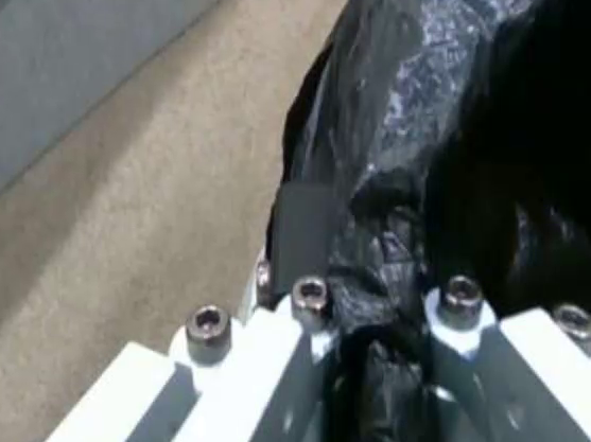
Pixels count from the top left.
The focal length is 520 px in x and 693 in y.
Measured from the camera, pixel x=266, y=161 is 58.3 centimeters away.
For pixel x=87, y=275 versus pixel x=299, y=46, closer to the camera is pixel x=87, y=275.
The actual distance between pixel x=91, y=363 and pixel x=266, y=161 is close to 23.6 centimeters.
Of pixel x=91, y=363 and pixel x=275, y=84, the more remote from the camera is pixel x=275, y=84.
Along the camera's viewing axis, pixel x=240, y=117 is 61.0 centimeters out.
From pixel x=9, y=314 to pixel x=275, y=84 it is 34.3 centimeters.
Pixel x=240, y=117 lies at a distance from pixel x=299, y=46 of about 12.0 centimeters.
